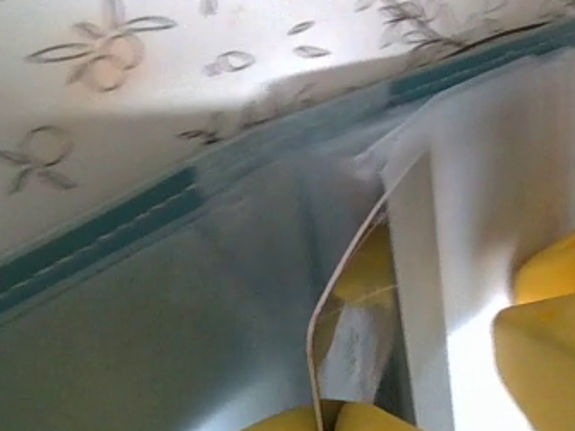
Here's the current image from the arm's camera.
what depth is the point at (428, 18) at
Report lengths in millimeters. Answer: 121 millimeters.
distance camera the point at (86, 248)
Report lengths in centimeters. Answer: 9.9 centimeters.
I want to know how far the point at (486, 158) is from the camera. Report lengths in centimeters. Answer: 13.9 centimeters.
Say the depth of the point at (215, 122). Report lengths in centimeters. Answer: 10.5 centimeters.
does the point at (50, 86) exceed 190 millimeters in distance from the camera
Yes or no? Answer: No.
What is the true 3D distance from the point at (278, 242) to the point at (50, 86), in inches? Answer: 1.8 inches.
